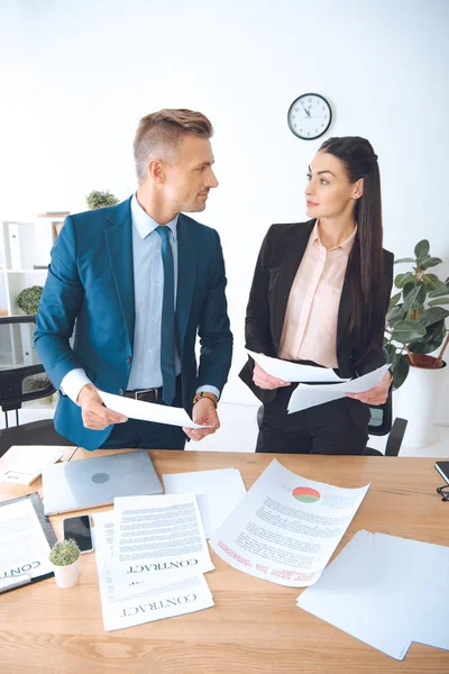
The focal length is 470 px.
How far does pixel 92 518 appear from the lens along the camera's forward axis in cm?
103

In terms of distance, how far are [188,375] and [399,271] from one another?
2.69 meters

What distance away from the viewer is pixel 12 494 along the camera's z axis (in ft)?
3.68

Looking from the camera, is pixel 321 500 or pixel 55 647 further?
pixel 321 500

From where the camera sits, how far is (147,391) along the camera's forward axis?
4.79 ft

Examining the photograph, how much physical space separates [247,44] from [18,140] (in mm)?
2084

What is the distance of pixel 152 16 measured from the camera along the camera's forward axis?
3.64 metres

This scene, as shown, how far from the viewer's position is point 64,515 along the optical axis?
3.44 ft

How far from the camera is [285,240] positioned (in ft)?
5.51

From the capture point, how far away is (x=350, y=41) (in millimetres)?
3361

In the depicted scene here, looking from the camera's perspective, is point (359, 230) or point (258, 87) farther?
point (258, 87)

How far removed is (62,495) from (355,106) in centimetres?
343

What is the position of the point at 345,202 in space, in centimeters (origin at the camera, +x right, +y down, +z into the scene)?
(41, -46, 160)

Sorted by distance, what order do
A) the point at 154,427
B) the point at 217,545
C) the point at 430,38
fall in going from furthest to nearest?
the point at 430,38 > the point at 154,427 > the point at 217,545

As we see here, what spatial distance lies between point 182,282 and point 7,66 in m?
3.59

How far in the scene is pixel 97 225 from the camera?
4.66 feet

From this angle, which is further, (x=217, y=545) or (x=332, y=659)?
(x=217, y=545)

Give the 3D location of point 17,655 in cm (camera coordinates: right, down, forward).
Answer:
(-32, 50, 73)

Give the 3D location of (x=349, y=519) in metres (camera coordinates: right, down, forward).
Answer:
(0.28, 0.41, 1.04)

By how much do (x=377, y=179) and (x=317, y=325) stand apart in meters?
0.54

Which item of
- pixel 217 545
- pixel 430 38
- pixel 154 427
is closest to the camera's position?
pixel 217 545

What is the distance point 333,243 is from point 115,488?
1094 mm

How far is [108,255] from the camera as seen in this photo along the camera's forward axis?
4.60 ft
